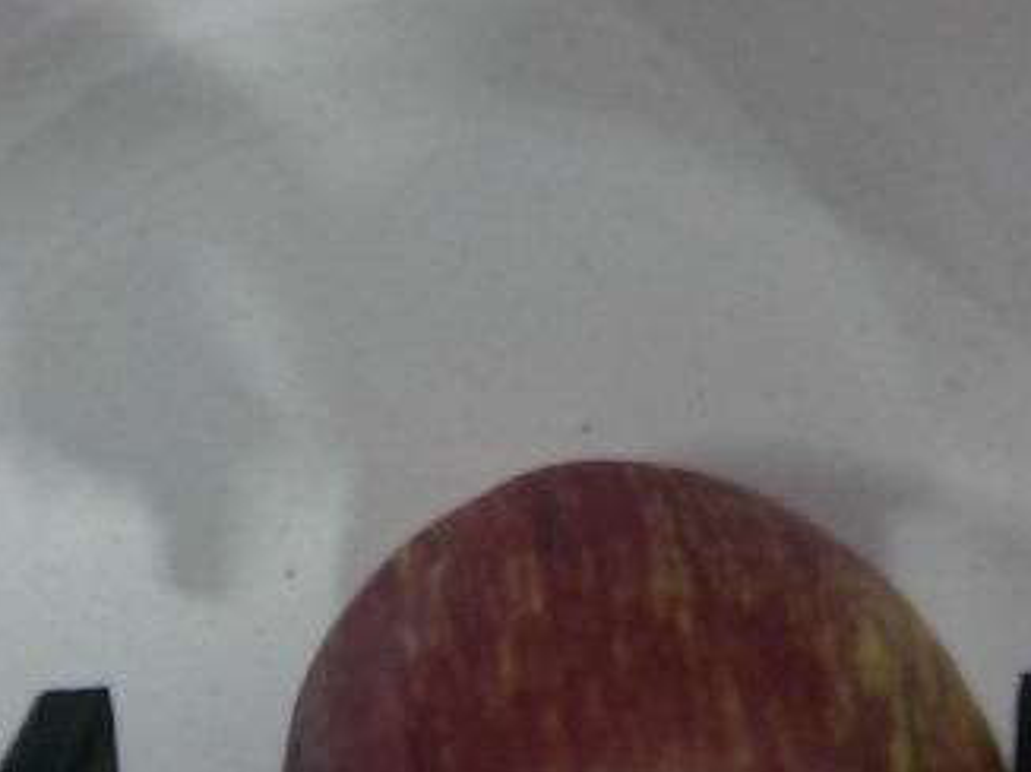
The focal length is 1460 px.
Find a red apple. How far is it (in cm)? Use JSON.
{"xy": [653, 729], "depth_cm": 12.3}
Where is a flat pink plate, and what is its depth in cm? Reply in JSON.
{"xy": [368, 124], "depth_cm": 16.7}
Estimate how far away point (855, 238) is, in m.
0.169
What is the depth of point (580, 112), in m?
0.167
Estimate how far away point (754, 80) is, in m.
0.164
